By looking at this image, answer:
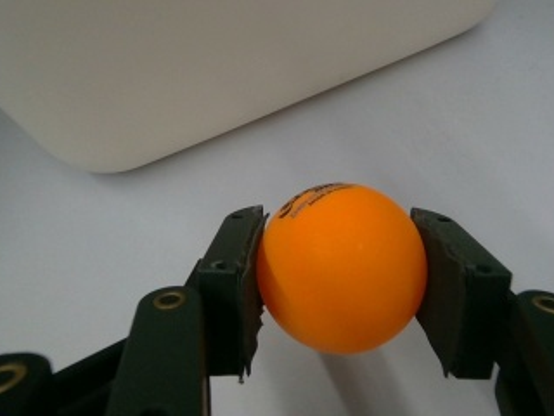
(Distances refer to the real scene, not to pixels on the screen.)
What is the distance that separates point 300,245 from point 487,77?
0.587ft

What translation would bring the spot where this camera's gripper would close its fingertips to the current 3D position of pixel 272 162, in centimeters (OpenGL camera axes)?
(-1.7, 2.8, -6.3)

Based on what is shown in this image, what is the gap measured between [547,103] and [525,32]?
57 mm

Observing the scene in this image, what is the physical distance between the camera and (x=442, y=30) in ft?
0.610

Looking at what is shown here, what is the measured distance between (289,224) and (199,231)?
0.318 ft

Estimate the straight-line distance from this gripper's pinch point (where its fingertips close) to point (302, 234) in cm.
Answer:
4.6

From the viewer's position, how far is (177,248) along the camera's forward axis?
0.157 metres

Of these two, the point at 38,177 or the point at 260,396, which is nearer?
the point at 260,396

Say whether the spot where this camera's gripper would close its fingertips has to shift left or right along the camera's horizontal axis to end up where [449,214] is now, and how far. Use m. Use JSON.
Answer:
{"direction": "right", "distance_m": 0.056}

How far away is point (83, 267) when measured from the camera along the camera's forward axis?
0.516ft

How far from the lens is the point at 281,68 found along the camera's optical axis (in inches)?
6.27

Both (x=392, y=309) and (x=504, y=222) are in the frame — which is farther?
(x=504, y=222)

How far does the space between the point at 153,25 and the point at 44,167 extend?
0.344ft

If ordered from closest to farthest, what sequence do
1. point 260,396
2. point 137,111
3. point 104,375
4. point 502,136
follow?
1. point 104,375
2. point 260,396
3. point 137,111
4. point 502,136

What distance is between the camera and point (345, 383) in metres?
0.124

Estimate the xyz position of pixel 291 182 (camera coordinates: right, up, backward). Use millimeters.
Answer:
(7, 11, -168)

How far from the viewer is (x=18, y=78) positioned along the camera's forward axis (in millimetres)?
123

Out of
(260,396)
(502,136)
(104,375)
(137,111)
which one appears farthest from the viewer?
(502,136)

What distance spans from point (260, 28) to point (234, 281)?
0.357ft

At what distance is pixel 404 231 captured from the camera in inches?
2.75

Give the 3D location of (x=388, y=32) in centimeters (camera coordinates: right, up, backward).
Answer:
(5.2, 8.1, -17.0)

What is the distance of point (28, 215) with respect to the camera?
17.4cm

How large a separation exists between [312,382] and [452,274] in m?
0.077

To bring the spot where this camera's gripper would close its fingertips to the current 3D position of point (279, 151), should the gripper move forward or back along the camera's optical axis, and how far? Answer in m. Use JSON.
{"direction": "forward", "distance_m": 0.066}

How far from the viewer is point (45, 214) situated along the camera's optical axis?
17.3 cm

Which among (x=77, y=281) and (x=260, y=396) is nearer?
(x=260, y=396)

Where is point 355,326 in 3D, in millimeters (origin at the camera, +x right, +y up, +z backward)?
(14, -21, -65)
